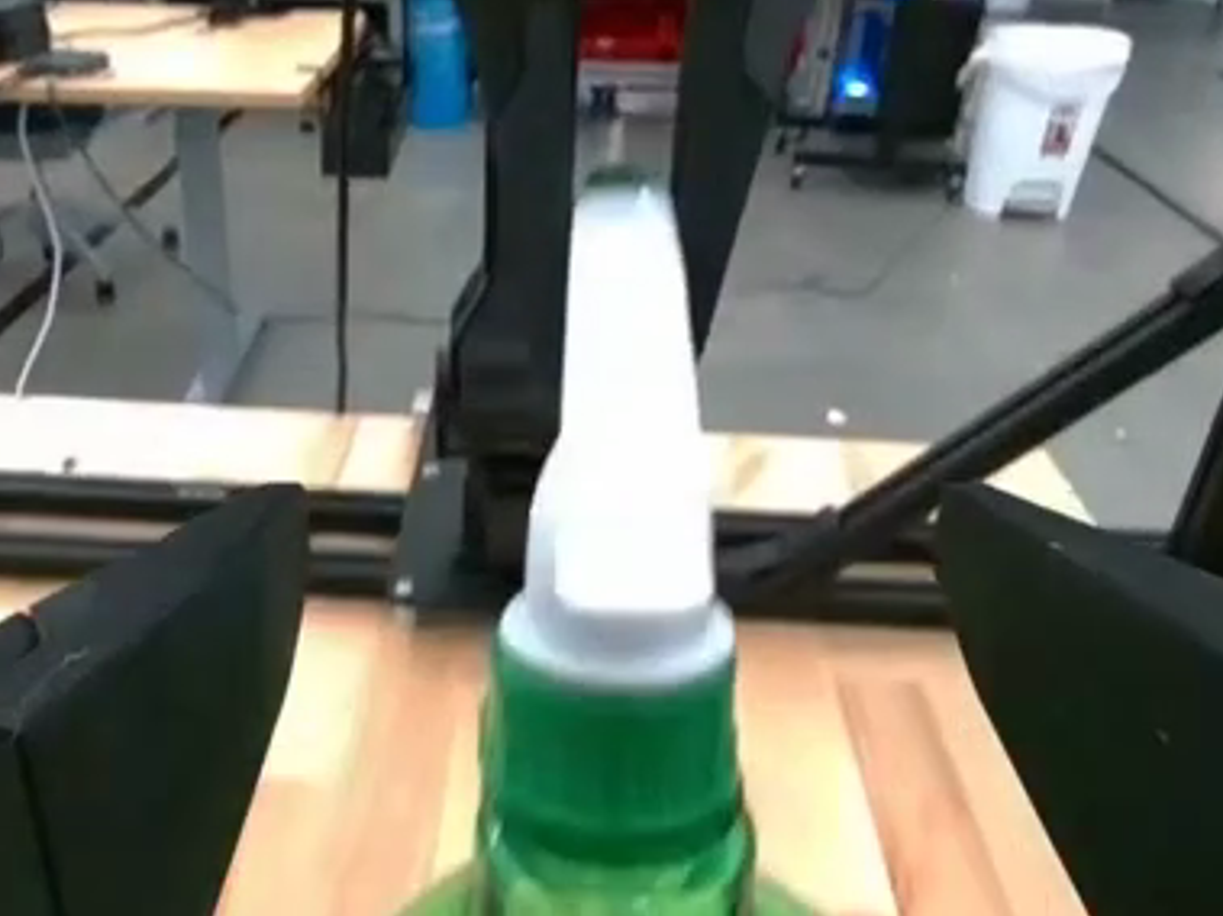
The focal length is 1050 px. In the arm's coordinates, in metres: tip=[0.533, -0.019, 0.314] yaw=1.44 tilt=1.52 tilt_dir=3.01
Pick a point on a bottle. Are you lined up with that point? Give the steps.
Bottle: at (611, 846)
Spot straight below the gripper: (634, 539)
Offset right in the picture ≈ -0.001 m
Offset up in the picture ≈ -0.014 m
Picture right, in the arm's axes = (cos(yaw), sin(yaw)) = (cos(1.44), sin(1.44)) = (0.130, 0.991)
Picture up, in the arm's axes = (-sin(yaw), cos(yaw)) = (-0.991, 0.130)
Move = offset right · picture right + offset up · picture up = -0.001 · (0.130, 0.991) + (-0.014) · (-0.991, 0.130) = (0.014, -0.003) m
Target = tip + move = (0.533, -0.019) + (0.014, -0.003) = (0.547, -0.022) m
Length of the move = √(0.014² + (-0.003)²) = 0.014 m
Lined up (within 0.02 m)? 0.014 < 0.02, so yes
